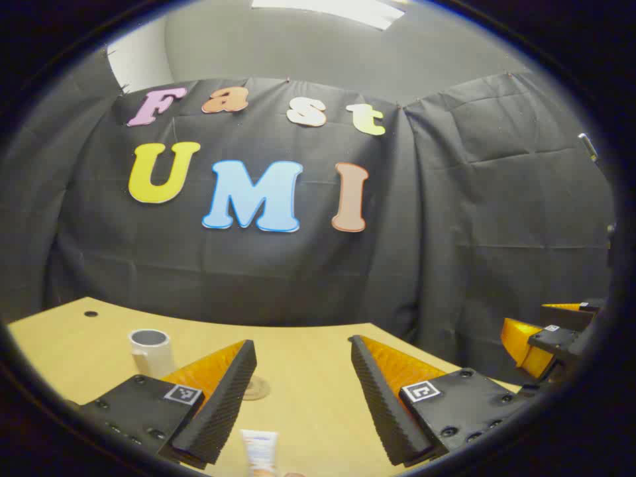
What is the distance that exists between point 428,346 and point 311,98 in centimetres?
168.3

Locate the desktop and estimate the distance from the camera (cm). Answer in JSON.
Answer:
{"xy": [309, 391], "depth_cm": 35.0}

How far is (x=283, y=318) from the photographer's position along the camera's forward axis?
2.789 ft

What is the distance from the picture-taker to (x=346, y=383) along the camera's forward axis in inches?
15.19

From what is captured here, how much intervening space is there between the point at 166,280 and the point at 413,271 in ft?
3.886

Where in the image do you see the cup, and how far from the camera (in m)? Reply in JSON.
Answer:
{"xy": [150, 350], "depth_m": 0.268}

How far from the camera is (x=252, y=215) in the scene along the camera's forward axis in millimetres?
856

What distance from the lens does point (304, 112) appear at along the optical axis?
3.234 feet

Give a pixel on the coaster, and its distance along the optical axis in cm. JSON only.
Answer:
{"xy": [255, 387], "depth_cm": 34.0}

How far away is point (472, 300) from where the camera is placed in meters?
0.750

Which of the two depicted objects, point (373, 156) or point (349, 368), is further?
point (373, 156)

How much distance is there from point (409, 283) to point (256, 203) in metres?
0.870

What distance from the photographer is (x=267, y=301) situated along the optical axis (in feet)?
2.750

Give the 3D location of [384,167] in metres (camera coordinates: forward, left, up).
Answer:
(1.020, -0.355, 0.417)

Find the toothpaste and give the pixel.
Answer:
(260, 452)

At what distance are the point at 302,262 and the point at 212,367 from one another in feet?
2.628

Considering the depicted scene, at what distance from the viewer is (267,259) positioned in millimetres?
850

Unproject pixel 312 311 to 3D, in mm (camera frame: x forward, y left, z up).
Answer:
(887, 20, -367)

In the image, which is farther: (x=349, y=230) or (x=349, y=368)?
(x=349, y=230)

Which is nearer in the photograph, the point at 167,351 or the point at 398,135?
the point at 167,351

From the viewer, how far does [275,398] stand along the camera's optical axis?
31.2cm
